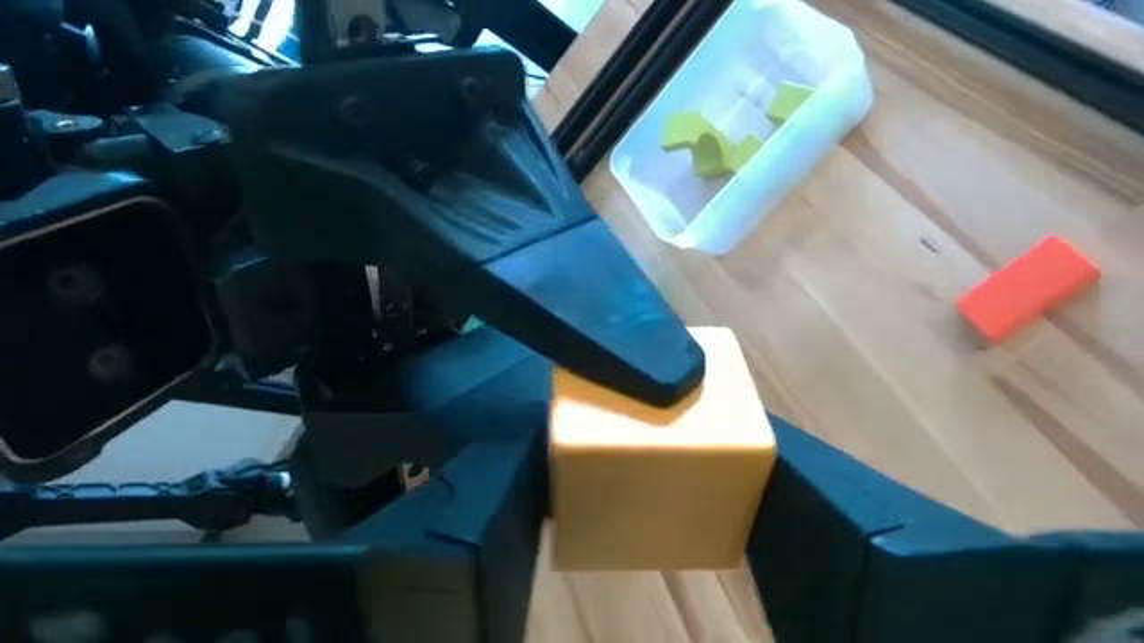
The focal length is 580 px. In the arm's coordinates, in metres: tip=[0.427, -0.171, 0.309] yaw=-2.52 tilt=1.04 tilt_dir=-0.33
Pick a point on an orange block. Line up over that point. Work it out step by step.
Orange block: at (660, 468)
Going straight down, the gripper lands at: (1008, 527)
Offset right in the image ≈ 0.018 m, after correcting for the viewing angle (in raw pixels, the point is left of the landing spot)
Offset up in the image ≈ -0.013 m, after correcting for the viewing angle (in raw pixels, the point is above the landing spot)
Image right, in the arm's axes = (cos(yaw), sin(yaw)) = (cos(-2.52), sin(-2.52)) = (-0.813, -0.582)
Image up, in the arm's axes = (-sin(yaw), cos(yaw)) = (0.582, -0.813)
Move = offset right · image right + offset up · image up = 0.018 · (-0.813, -0.582) + (-0.013) · (0.582, -0.813) = (-0.022, 0.000) m
Target = tip + move = (0.427, -0.171) + (-0.022, 0.000) = (0.405, -0.171) m
Length of the move = √((-0.022)² + 0.000²) = 0.022 m
Already lined up (within 0.02 m)? 0.022 ≥ 0.02, so no
